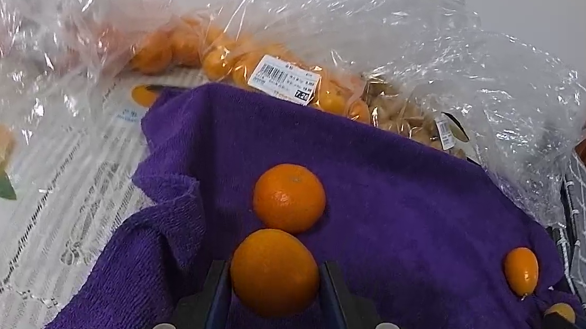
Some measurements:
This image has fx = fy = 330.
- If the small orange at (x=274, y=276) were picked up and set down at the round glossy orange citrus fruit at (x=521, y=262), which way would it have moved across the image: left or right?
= right
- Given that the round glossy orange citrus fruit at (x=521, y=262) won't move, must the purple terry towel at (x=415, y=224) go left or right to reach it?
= right
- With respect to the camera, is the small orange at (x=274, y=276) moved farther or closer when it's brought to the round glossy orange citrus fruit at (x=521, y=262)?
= farther
